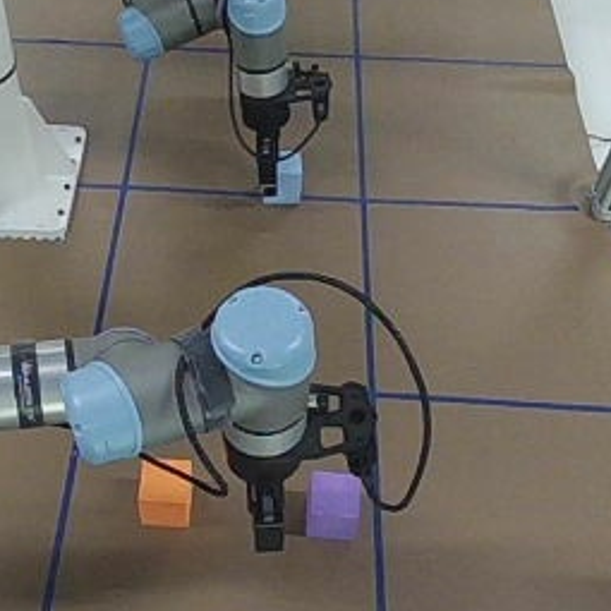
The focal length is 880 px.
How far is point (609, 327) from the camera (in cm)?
130.6
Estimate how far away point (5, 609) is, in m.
1.054
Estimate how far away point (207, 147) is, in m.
1.543
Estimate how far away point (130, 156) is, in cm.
152.5
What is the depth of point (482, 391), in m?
1.238
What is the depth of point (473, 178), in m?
1.503
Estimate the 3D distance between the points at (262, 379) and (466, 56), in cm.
132.2
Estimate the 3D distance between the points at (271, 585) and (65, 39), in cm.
118.6
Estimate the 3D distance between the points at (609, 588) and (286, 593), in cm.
39.1
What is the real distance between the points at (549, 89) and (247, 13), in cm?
73.7
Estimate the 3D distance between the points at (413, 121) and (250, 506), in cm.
102.0
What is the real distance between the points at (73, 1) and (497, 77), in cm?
85.2
